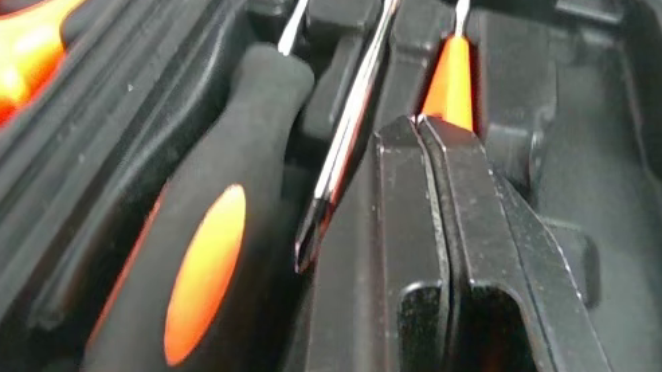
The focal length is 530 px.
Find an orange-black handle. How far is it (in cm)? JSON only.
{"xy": [181, 320], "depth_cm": 8.3}
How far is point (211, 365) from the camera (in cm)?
8.4
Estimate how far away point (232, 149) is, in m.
0.105
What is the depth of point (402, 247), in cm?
6.5
